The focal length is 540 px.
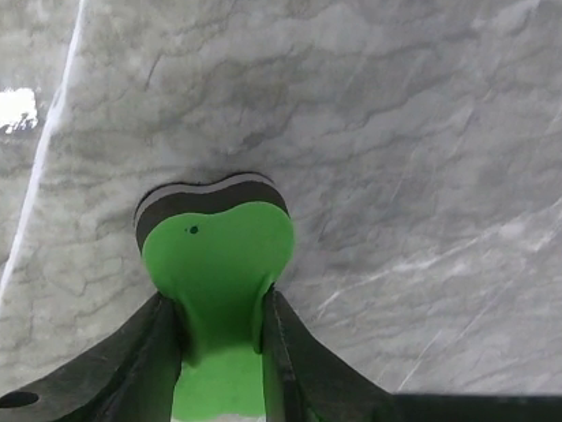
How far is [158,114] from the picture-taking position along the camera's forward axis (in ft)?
0.410

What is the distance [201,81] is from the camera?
0.123 m

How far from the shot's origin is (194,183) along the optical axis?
13.6 centimetres

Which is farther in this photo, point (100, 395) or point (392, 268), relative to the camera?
point (392, 268)

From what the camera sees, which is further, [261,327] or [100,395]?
[261,327]

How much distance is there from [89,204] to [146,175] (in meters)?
0.016

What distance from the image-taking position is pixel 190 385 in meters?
0.144

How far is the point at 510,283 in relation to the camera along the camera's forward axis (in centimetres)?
18.6

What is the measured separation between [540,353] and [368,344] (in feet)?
0.246

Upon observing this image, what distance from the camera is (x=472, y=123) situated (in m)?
0.148

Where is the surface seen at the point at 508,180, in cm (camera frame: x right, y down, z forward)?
(6.6, -0.9, 16.2)

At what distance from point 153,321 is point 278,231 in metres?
0.037

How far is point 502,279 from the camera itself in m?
0.183

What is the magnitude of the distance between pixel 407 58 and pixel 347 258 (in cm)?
6.0

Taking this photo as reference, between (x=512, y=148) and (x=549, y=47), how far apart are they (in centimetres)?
2.8

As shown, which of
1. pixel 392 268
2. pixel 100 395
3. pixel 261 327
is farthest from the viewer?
pixel 392 268

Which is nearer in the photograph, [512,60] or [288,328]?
[288,328]

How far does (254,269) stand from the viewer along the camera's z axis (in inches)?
5.16

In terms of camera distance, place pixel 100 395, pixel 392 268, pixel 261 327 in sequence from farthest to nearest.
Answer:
pixel 392 268, pixel 261 327, pixel 100 395

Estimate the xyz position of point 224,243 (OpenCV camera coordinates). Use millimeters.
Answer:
(-14, 8, 126)

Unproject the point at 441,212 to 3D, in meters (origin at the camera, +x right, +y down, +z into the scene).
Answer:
(0.047, 0.001, 0.162)

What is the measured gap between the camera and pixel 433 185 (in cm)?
15.6
